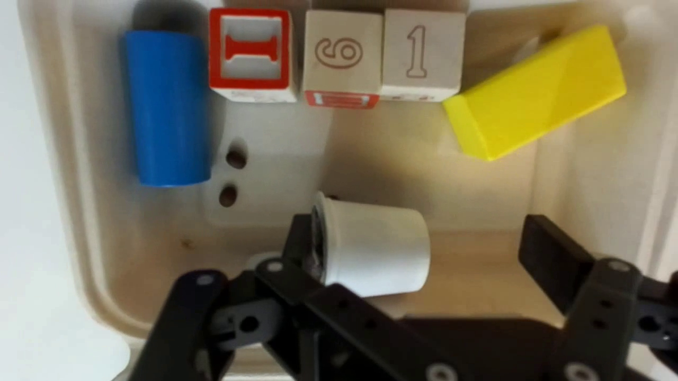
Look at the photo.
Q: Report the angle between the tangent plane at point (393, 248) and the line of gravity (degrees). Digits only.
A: 60
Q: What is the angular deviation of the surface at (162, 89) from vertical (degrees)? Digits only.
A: 82
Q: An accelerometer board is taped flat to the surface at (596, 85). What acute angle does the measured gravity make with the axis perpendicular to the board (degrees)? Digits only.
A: 3
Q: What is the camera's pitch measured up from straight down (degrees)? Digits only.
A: 14
